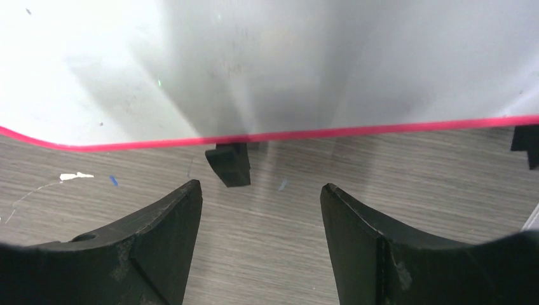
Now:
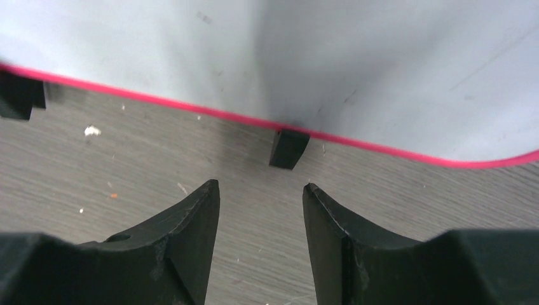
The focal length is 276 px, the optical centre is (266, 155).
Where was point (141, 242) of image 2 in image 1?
on the gripper
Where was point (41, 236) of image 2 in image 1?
on the gripper
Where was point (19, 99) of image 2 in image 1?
out of view
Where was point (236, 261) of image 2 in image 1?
out of view
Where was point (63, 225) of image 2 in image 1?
out of view
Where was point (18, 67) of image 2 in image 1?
out of view
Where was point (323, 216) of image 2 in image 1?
on the gripper
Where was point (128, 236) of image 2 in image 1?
on the gripper
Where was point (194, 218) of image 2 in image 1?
on the gripper
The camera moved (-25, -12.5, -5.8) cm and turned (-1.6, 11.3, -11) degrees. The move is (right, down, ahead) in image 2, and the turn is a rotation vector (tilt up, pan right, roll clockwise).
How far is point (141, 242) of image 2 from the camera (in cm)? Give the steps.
Same point in image 1: it moves with the camera, so can't triangulate
Estimated depth ≈ 7.0 cm
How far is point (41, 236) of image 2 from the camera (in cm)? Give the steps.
Same point in image 1: it moves with the camera, so can't triangulate
Estimated depth ≈ 3.5 cm
